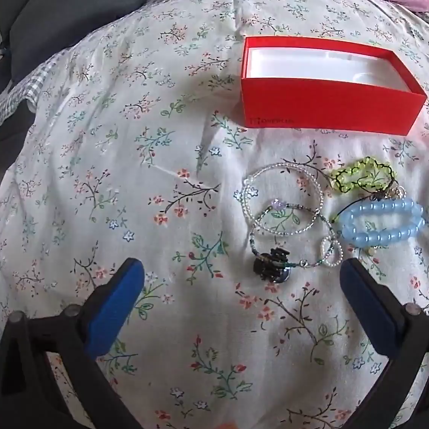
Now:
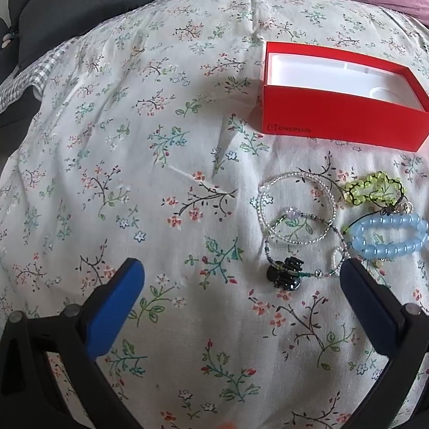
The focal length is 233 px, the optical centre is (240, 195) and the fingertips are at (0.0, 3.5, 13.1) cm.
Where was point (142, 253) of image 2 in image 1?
[132, 253]
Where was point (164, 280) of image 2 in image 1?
[153, 277]
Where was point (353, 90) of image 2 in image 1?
[335, 76]
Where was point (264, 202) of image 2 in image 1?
[249, 195]
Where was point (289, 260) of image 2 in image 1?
[274, 251]
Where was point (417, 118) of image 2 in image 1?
[403, 100]
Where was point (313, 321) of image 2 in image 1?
[303, 314]
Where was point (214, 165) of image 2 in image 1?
[198, 162]
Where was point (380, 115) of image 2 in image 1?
[365, 100]
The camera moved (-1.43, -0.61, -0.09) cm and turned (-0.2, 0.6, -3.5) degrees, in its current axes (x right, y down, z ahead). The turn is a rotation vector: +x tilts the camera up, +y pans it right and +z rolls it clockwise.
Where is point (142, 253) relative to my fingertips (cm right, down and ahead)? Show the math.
Same point in image 1: (132, 253)
Lens distortion: too large to triangulate
Depth ≈ 16.6 cm
Right of the camera ≈ -7.6 cm
Down from the camera ≈ 4.6 cm
Offset = (right, down, depth) - fingertips = (-7.6, 4.6, 16.6) - (0.0, 3.5, 13.1) = (-7.6, 1.1, 3.5) cm
If I closed now, would that point be between the fingertips? no
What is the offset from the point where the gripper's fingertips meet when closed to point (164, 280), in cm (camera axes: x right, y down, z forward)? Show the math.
Same point in image 1: (153, 277)
Lens distortion: too large to triangulate
Depth ≈ 15.7 cm
Right of the camera ≈ -5.6 cm
Down from the camera ≈ 6.2 cm
Offset = (right, down, depth) - fingertips = (-5.6, 6.2, 15.7) - (0.0, 3.5, 13.1) = (-5.6, 2.7, 2.6) cm
If I closed now, would that point be between the fingertips? no
